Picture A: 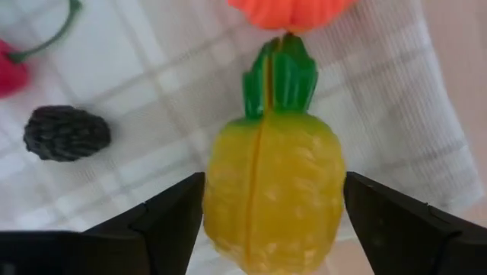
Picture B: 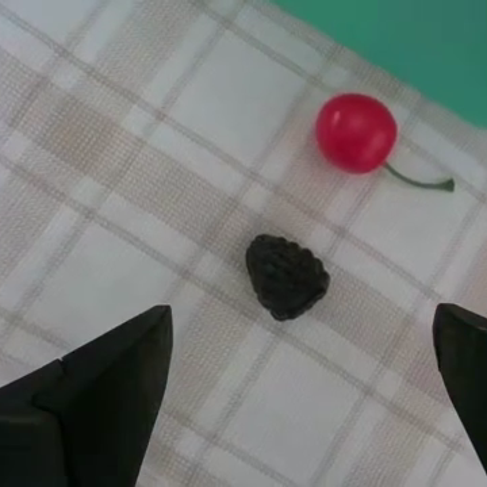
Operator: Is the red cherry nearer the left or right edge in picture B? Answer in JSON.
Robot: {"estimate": "right"}
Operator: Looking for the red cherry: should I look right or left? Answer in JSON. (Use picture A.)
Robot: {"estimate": "left"}
